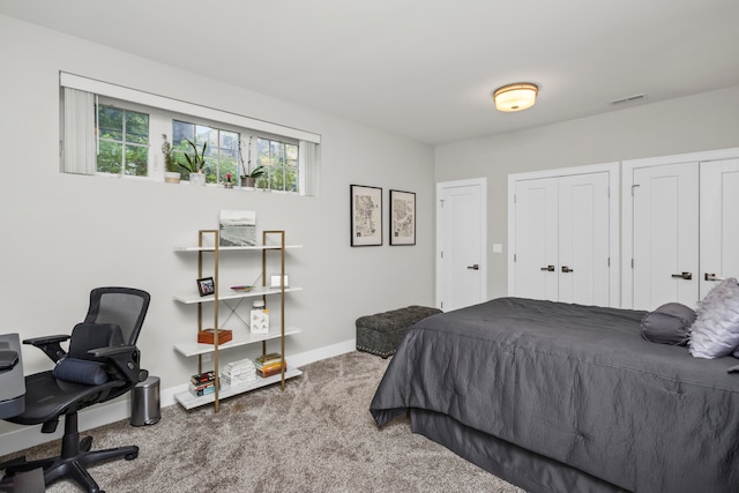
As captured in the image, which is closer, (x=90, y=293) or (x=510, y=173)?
(x=90, y=293)

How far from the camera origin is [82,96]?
101 inches

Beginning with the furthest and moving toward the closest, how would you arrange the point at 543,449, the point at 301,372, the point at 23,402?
the point at 301,372 > the point at 543,449 > the point at 23,402

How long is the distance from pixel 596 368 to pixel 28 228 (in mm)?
3363

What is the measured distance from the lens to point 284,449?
2.29 m

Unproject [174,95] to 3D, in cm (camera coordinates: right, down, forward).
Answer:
(-156, -121, 294)

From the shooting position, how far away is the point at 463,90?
133 inches

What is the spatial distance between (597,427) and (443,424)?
2.99 ft

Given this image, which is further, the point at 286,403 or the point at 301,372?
the point at 301,372

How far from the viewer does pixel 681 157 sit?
3514mm

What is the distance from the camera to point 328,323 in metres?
4.05

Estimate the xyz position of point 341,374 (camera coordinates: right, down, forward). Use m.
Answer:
(-0.27, 1.23, 3.54)

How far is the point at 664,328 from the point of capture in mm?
1817

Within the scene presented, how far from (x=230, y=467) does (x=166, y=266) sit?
1.58 m

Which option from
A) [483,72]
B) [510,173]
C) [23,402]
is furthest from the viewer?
[510,173]

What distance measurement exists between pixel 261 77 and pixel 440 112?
1876 millimetres

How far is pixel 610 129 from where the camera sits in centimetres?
392

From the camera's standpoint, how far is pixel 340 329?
13.7ft

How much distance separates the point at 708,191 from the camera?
3396 millimetres

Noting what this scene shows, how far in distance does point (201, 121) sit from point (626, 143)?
418 cm

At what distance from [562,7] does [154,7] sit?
2.42 m

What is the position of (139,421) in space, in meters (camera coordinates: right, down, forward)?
(-1.61, 1.22, 2.56)

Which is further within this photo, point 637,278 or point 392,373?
point 637,278
